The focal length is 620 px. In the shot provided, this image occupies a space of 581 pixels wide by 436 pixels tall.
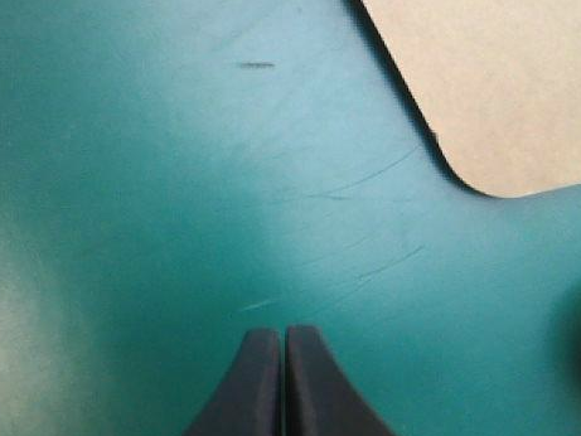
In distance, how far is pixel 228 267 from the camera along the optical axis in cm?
16.4

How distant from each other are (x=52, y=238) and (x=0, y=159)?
24 millimetres

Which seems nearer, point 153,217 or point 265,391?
point 265,391

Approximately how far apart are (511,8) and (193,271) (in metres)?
0.109

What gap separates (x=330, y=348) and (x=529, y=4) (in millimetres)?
106

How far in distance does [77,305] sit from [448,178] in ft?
0.338

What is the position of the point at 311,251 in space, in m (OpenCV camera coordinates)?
(0.006, 0.009, 0.166)

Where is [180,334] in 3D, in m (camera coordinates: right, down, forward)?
(-0.029, 0.031, 0.163)

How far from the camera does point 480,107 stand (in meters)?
0.168

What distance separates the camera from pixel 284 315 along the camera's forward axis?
16.6cm

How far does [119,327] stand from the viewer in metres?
0.162

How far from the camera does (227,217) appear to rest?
163 mm

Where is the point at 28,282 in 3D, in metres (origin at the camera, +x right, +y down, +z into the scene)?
(-0.067, 0.017, 0.159)

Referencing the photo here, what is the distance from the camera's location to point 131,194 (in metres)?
0.160

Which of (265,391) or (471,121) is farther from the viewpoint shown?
(471,121)

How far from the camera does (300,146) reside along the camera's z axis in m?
0.164

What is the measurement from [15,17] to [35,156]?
35 millimetres

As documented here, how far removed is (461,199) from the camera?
0.170 m

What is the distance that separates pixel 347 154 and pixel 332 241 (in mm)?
24

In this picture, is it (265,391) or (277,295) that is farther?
(277,295)

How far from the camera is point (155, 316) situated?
0.162 metres
